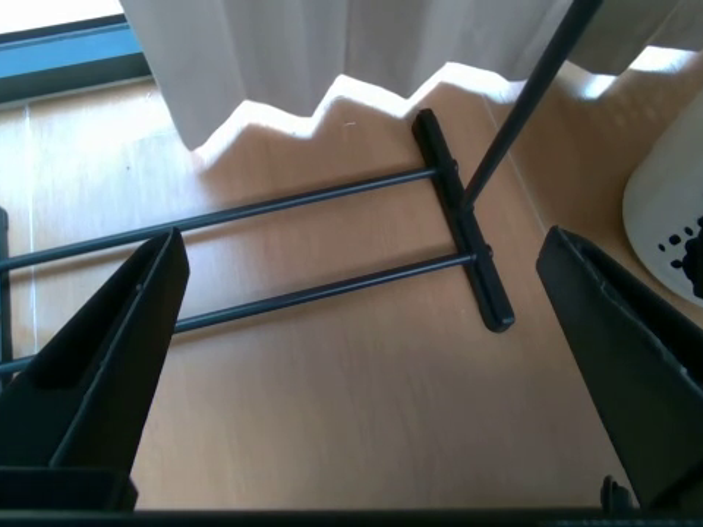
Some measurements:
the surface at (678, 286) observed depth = 77.7 centimetres
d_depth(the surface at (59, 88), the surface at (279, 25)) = 21.3 centimetres
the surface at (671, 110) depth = 96.6 centimetres
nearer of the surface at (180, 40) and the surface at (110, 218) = the surface at (180, 40)
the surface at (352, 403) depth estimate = 71.8 centimetres
